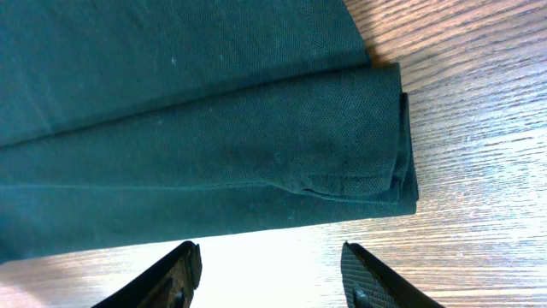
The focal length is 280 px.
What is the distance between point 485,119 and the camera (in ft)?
0.385

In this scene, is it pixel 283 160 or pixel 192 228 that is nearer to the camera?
pixel 283 160

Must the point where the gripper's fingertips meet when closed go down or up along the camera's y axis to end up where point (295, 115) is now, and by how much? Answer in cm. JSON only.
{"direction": "up", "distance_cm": 5.2}

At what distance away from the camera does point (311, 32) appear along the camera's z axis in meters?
0.122

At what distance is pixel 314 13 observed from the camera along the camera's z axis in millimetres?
119

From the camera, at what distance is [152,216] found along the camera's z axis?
0.205m

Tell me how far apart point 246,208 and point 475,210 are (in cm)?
12.1

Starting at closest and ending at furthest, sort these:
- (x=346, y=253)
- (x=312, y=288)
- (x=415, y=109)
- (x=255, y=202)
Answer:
(x=346, y=253) < (x=415, y=109) < (x=255, y=202) < (x=312, y=288)

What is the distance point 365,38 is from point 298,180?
0.069m

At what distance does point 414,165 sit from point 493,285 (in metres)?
0.084

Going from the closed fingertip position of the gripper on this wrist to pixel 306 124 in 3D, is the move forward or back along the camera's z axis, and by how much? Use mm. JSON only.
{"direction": "forward", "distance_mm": 35}

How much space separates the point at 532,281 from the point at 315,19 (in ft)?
0.560

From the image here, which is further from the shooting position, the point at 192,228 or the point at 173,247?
the point at 173,247

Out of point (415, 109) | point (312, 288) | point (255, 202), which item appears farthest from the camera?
point (312, 288)

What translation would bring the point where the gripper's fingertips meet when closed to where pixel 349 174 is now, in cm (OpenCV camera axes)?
(3.5, -2.5, 3.0)

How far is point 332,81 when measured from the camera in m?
0.122

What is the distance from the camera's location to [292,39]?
126 millimetres

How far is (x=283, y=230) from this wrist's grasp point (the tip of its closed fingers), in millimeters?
83

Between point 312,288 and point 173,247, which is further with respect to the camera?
point 173,247

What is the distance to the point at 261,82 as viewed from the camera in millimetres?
139

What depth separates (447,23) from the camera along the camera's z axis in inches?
4.24

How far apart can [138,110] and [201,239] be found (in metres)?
0.100

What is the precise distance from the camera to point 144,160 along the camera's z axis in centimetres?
17.4

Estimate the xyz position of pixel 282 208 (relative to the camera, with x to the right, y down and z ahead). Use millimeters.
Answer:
(7, 32, 162)

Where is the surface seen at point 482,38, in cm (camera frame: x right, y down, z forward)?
(8.2, -4.4, 10.6)

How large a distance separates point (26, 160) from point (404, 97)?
0.269 metres

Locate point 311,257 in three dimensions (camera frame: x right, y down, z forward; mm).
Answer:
(26, 67, 178)
